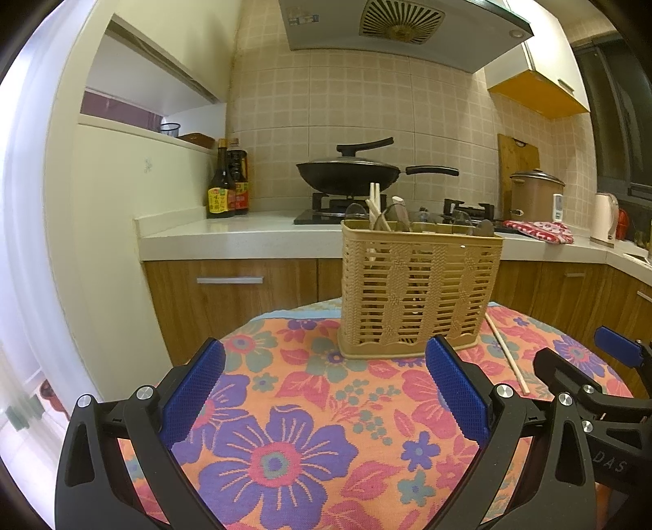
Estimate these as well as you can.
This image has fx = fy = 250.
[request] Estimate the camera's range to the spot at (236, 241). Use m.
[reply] Roughly 0.438m.
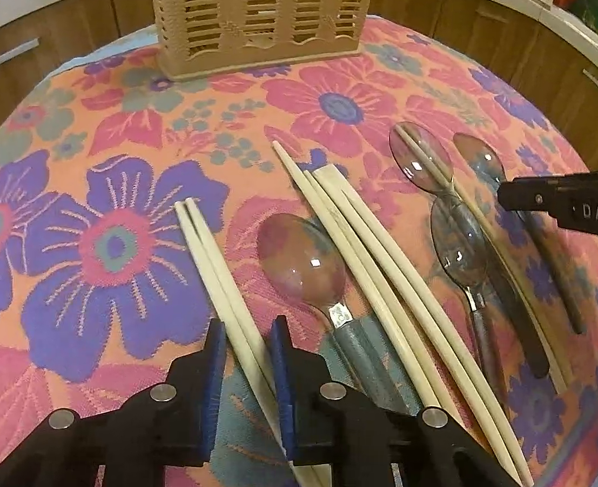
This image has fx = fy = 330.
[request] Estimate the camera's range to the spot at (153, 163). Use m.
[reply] Roughly 0.169m.
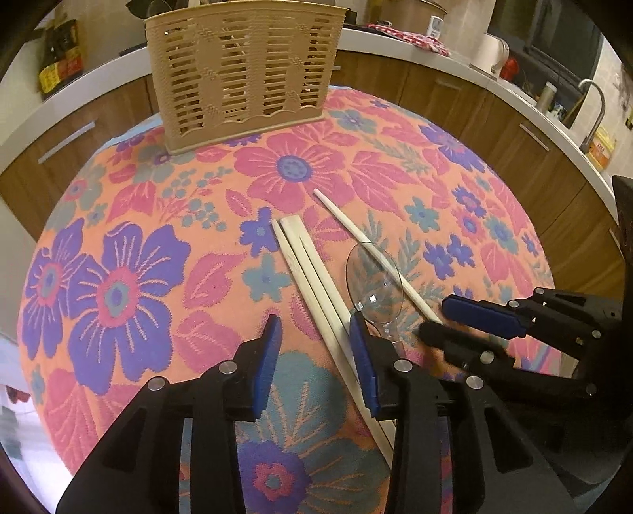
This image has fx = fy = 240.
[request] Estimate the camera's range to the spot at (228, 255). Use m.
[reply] Roughly 0.146m.
